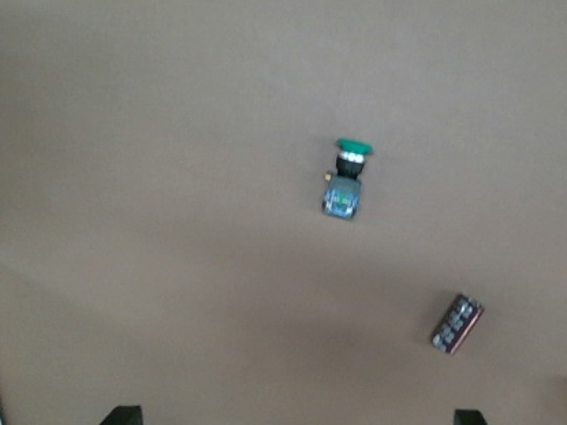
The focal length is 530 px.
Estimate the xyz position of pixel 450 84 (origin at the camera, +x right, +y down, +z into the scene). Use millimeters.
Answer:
(174, -134, 540)

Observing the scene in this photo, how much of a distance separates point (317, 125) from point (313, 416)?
0.33m

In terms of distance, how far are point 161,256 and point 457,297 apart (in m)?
0.33

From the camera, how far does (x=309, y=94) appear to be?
1.840 ft

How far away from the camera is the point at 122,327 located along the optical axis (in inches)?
24.24

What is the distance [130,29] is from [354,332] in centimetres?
40.4

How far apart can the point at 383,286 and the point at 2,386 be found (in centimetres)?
45.9

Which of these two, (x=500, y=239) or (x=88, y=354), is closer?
(x=500, y=239)

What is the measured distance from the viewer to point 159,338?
611mm

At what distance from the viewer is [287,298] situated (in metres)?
0.59

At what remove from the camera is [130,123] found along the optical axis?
59.0 centimetres

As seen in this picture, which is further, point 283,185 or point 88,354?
point 88,354

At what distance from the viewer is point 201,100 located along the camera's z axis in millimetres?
577

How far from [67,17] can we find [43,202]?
0.658ft

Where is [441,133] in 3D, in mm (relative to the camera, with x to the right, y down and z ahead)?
(167, -84, 546)

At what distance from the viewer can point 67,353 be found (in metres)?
0.63

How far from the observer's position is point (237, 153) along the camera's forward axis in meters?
0.58

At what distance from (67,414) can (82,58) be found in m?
0.41

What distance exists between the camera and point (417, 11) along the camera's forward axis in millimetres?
537

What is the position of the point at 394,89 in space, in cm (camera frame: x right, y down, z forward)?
(11.6, -12.9, 54.9)

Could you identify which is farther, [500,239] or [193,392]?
[193,392]
